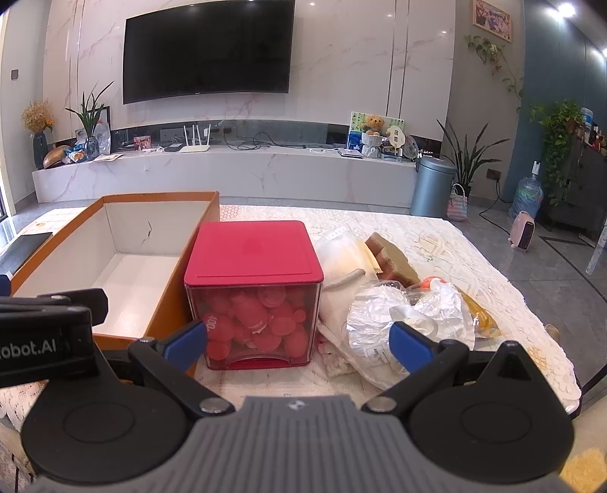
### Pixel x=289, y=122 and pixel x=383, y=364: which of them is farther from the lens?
Pixel x=289, y=122

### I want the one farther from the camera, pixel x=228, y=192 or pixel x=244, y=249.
Pixel x=228, y=192

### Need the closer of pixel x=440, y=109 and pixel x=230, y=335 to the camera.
Pixel x=230, y=335

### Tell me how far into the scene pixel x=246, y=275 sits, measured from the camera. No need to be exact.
23 cm

